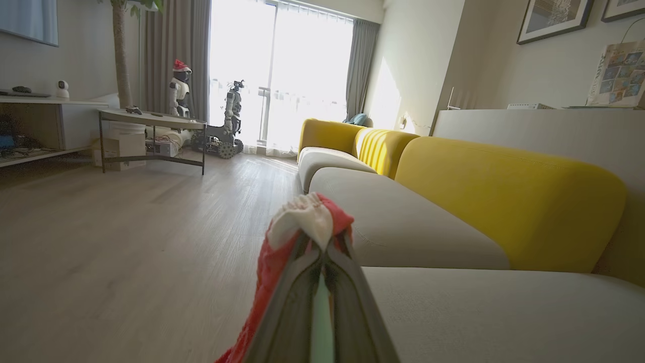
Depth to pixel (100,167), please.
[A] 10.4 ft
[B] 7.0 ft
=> [B] 7.0 ft
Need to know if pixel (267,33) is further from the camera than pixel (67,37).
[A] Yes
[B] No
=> [A] Yes
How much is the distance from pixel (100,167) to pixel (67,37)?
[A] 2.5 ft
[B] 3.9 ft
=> [B] 3.9 ft
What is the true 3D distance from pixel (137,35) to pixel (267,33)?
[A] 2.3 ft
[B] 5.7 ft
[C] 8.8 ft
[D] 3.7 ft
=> [B] 5.7 ft
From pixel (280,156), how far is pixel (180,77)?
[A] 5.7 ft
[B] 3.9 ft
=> [A] 5.7 ft
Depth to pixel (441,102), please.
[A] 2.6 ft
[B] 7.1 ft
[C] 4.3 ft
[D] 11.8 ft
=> [B] 7.1 ft
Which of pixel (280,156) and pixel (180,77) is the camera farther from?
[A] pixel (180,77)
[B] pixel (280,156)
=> [B] pixel (280,156)
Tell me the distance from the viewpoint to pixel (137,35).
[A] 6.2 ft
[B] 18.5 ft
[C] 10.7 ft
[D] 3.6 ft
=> [C] 10.7 ft
